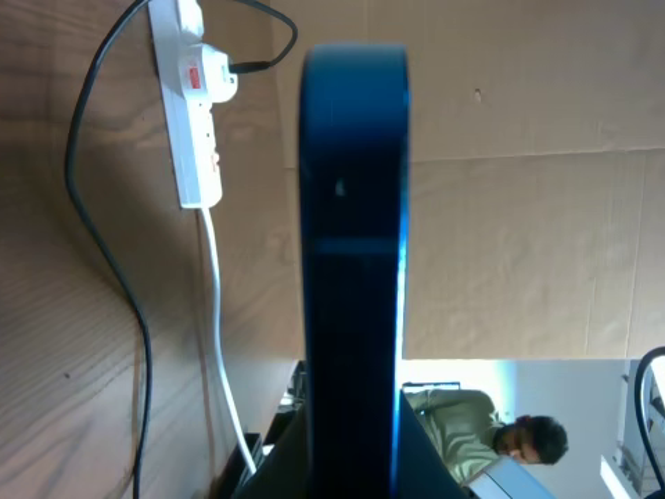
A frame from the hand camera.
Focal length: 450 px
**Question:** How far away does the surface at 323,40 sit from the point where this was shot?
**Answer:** That's 81.6 cm.

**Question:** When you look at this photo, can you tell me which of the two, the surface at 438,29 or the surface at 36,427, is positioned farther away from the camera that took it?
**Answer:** The surface at 438,29 is farther.

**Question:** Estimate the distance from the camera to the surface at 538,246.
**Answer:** That's 83.7 cm.

